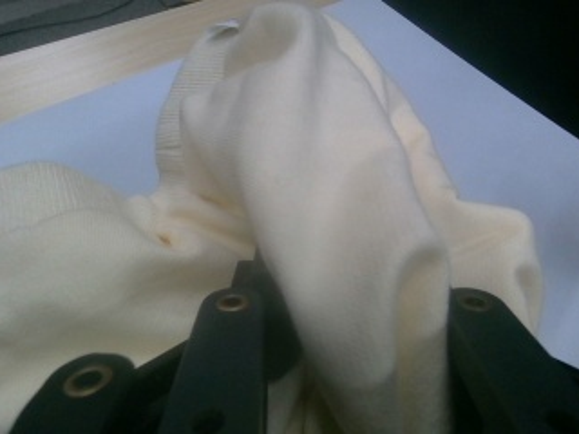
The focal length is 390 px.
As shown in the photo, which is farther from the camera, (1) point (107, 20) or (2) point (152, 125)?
(1) point (107, 20)

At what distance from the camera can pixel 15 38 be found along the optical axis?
1307mm

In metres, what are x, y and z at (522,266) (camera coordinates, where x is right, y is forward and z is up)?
(0.058, 0.097, -0.012)

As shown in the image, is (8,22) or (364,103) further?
(8,22)

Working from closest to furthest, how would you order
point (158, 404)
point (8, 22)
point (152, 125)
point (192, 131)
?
1. point (158, 404)
2. point (192, 131)
3. point (152, 125)
4. point (8, 22)

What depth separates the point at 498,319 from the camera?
0.225 ft

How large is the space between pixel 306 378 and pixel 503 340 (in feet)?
0.130

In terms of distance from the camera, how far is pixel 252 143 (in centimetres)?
8.8

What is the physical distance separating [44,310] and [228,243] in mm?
50

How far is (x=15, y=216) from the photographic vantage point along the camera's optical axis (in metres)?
0.106

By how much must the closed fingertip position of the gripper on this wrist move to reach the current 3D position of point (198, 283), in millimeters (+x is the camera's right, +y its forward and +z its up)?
(-38, 3, -12)

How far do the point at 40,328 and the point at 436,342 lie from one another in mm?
87

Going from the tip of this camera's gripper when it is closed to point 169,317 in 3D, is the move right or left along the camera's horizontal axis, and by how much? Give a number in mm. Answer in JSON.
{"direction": "left", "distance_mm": 44}

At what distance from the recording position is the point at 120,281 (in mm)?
98

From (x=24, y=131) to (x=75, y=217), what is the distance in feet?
0.892

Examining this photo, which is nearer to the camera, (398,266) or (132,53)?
(398,266)

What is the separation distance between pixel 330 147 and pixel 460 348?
0.155 ft

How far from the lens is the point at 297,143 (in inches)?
3.41

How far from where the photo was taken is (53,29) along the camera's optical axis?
1.371m

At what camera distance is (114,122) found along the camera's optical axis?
0.338 metres

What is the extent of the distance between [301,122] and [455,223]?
0.051 metres

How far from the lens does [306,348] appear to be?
0.077 m

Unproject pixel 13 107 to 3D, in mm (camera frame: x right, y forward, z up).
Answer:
(-244, 347, 97)

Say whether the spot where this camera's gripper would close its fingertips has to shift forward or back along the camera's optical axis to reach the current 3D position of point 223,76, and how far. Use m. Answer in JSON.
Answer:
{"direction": "forward", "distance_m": 0.022}

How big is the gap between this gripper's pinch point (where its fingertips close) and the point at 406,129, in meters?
0.045

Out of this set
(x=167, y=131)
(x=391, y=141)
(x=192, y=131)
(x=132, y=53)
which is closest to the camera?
(x=391, y=141)

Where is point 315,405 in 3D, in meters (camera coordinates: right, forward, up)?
(0.006, 0.083, -0.040)
